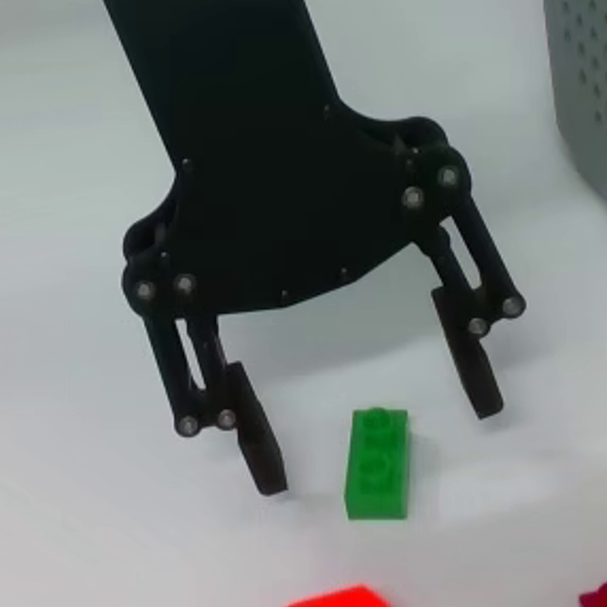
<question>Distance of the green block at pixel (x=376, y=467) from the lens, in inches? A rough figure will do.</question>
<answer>14</answer>
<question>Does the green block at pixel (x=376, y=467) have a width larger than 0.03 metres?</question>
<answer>no</answer>
